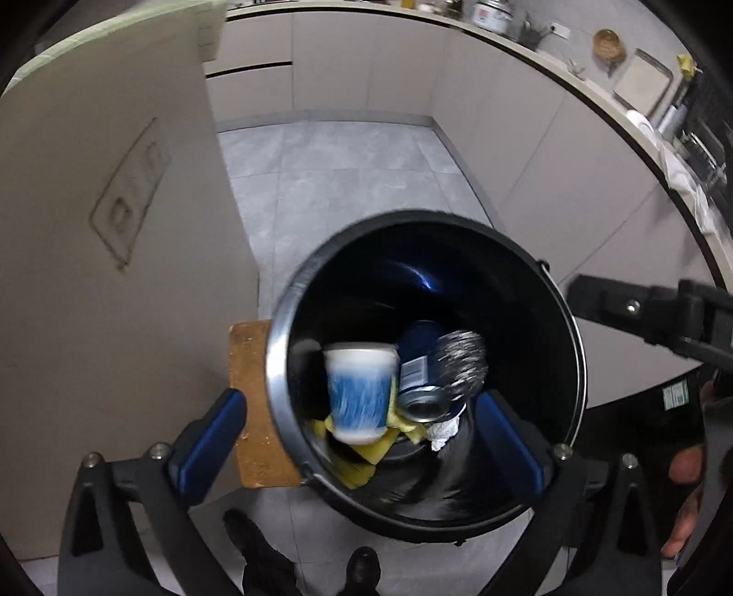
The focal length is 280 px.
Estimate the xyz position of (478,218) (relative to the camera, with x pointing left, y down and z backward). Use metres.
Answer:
(-0.547, -0.429, -1.143)

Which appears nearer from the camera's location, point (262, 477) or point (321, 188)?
point (262, 477)

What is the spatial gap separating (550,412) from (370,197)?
3.619 ft

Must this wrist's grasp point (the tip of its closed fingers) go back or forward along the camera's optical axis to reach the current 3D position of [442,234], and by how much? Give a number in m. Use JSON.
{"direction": "forward", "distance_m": 0.087}

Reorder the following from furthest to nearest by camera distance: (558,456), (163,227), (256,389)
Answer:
(256,389) → (163,227) → (558,456)

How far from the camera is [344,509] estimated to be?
0.383 ft

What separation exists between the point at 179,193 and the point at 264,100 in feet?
4.41

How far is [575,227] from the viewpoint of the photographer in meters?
0.64

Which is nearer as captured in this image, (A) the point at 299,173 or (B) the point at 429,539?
(B) the point at 429,539

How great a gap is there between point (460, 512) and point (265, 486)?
280 millimetres

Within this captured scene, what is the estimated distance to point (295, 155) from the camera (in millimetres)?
1207

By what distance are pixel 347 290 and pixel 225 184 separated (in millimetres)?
484

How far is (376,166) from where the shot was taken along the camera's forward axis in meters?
1.22

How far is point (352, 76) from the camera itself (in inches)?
43.64

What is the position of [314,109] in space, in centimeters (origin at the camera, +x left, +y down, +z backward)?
(25.2, -116.7, -128.8)

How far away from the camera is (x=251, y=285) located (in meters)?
0.80

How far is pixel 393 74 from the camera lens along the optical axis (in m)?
1.11

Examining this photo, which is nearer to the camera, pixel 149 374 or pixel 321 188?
pixel 149 374

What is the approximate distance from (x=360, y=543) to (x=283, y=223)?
1115 millimetres

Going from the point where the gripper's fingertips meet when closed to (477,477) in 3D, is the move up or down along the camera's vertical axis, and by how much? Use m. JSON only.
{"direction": "down", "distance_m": 0.095}

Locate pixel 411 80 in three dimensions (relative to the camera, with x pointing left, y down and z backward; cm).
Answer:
(-29.7, -129.3, -114.7)

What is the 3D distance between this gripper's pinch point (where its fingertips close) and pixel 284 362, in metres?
0.04

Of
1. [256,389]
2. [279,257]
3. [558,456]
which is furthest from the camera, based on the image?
[279,257]

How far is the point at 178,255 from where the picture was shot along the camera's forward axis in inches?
12.96

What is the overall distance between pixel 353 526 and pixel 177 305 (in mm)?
710

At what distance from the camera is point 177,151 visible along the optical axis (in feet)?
0.94

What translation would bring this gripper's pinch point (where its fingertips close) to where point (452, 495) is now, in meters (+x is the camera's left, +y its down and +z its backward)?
(-0.072, 0.102, -0.039)
